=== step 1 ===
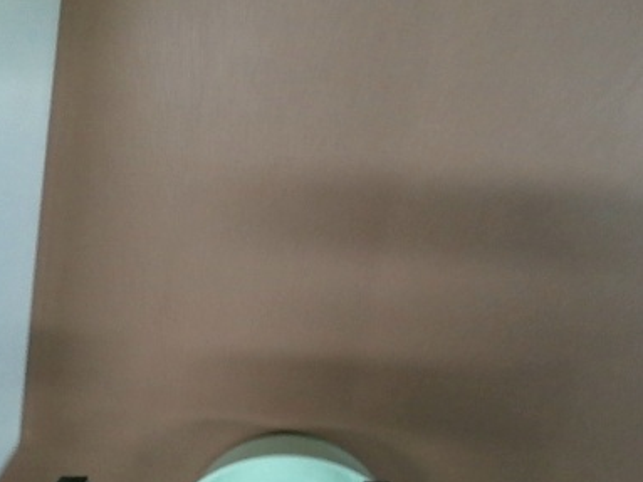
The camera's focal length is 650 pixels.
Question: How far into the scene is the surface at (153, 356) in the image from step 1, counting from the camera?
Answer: 30.2 centimeters.

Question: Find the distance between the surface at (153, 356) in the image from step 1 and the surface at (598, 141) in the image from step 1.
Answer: 22.1 centimeters.

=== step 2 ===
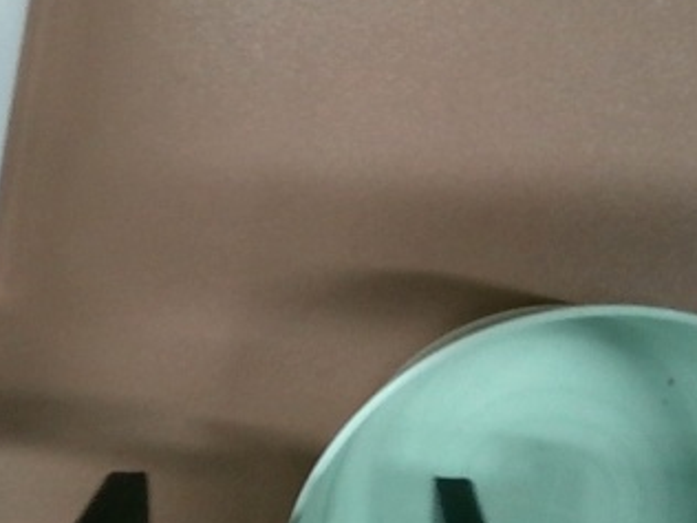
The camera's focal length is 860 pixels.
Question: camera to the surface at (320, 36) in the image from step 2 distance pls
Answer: 18.2 centimeters.

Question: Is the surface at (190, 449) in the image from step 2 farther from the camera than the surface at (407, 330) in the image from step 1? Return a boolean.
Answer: False

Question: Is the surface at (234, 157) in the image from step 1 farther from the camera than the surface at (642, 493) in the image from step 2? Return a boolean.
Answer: True

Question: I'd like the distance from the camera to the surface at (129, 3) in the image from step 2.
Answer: 18.2 centimeters.

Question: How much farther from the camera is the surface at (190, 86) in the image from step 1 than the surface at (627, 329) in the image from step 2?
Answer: 9.6 centimeters.

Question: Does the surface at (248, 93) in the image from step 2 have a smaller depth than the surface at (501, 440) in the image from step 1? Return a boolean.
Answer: True

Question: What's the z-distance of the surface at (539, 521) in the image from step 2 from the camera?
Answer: 20.2 centimeters.

